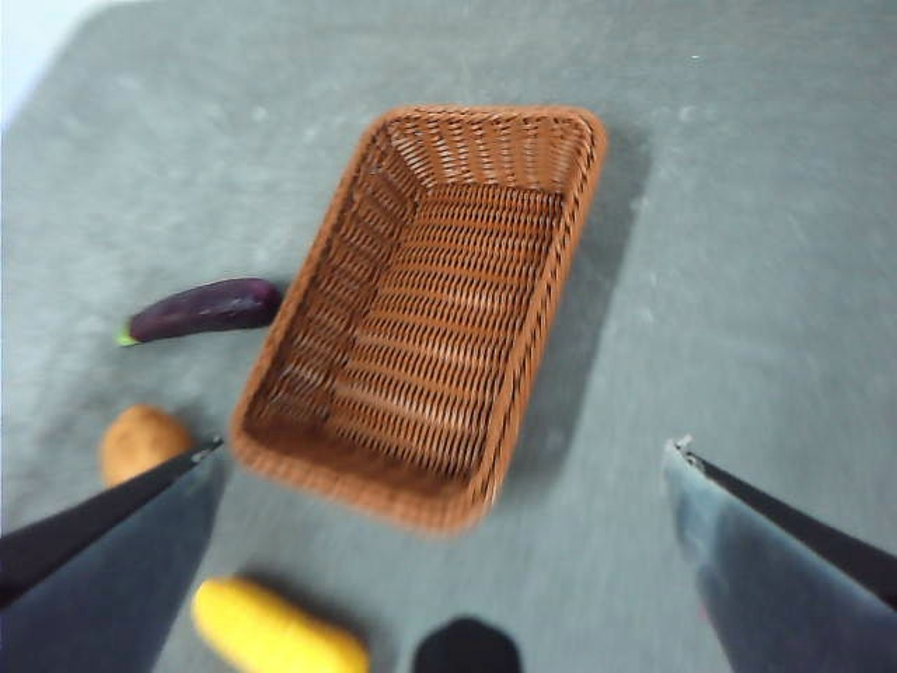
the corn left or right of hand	Left.
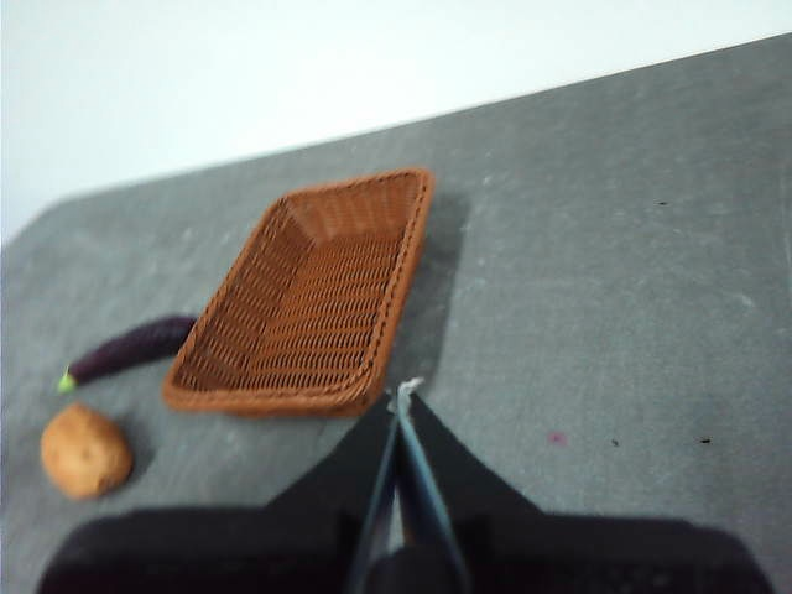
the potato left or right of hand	Left.
